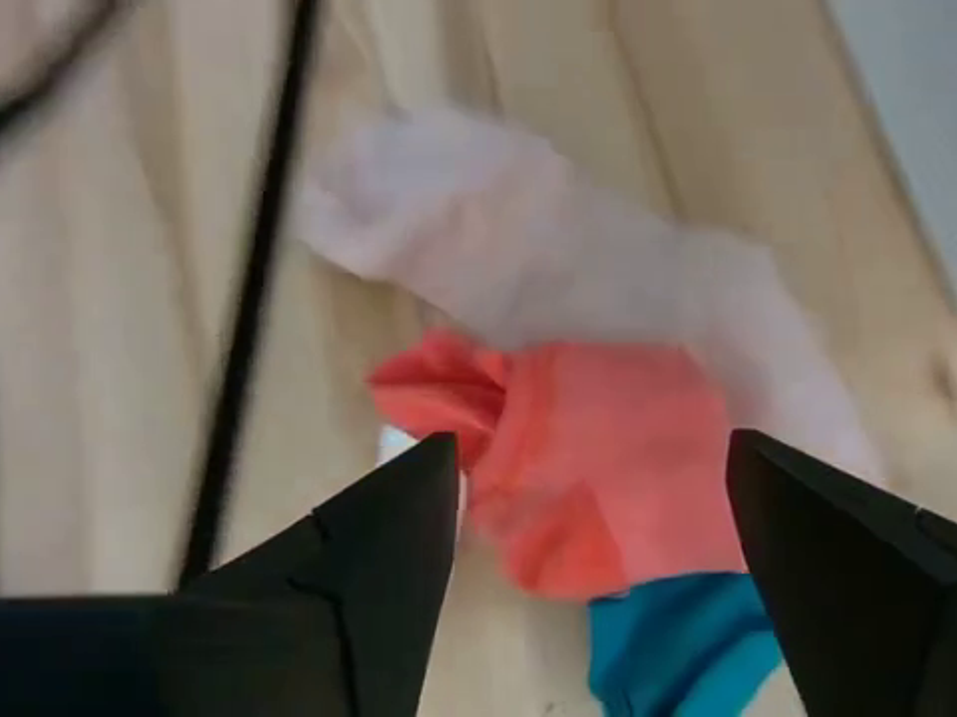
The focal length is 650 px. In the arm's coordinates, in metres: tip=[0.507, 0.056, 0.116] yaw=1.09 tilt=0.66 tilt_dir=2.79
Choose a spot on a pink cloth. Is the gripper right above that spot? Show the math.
Pink cloth: pixel (609, 478)
Going straight down, the gripper lands at: (609, 509)
Error right in the image: about 0.001 m
Error up in the image: about 0.009 m
Image right, in the arm's axes = (cos(yaw), sin(yaw)) = (cos(1.09), sin(1.09)) = (0.462, 0.887)
Image up, in the arm's axes = (-sin(yaw), cos(yaw)) = (-0.887, 0.462)
Move = error right * image right + error up * image up = 0.001 * (0.462, 0.887) + 0.009 * (-0.887, 0.462) = (-0.008, 0.005) m
Goal = tip + move = (0.507, 0.056) + (-0.008, 0.005) = (0.499, 0.061) m
Length of the move = sqrt((-0.008)^2 + 0.005^2) = 0.009 m
Lined up (within 0.02 m)? 0.009 < 0.02, so yes
